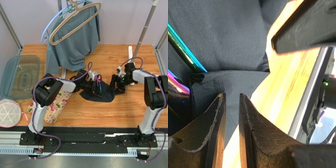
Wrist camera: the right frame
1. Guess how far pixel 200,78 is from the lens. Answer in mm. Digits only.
130
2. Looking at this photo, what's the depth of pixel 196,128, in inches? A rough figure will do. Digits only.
3
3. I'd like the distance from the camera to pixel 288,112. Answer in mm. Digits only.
326
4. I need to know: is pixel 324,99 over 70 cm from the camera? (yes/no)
no
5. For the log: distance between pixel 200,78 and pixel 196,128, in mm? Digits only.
49
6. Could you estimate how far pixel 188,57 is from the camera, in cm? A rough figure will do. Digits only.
12
